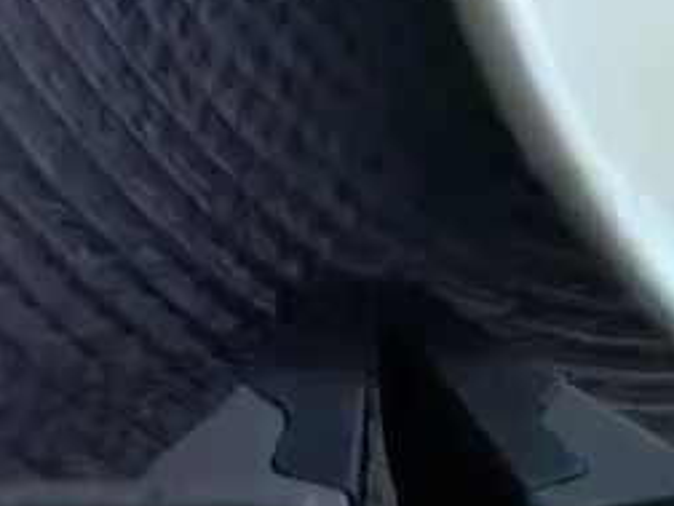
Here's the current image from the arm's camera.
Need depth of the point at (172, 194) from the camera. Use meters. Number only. 0.104
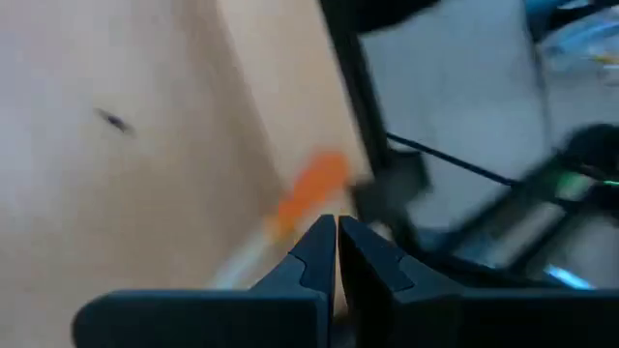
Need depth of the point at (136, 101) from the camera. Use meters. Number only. 0.139
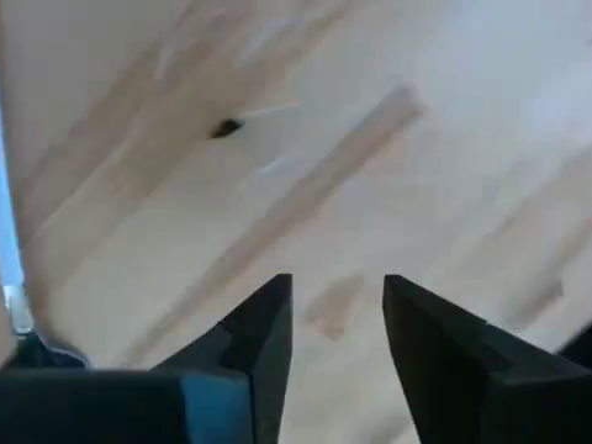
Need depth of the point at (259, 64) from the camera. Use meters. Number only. 0.121
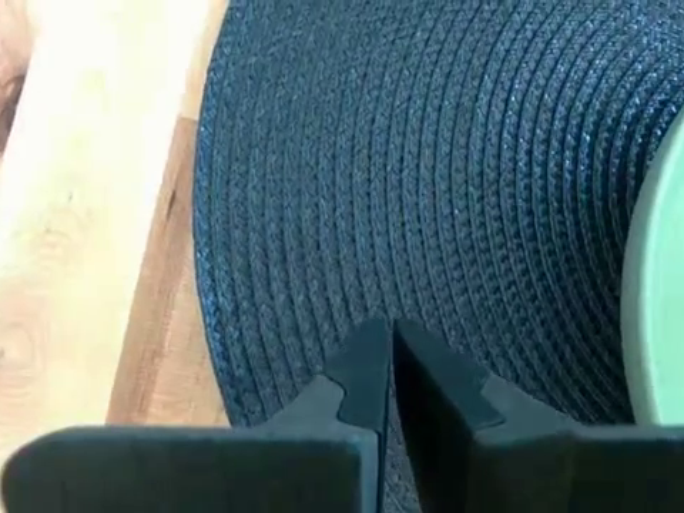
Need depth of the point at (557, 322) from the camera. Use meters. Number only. 0.138
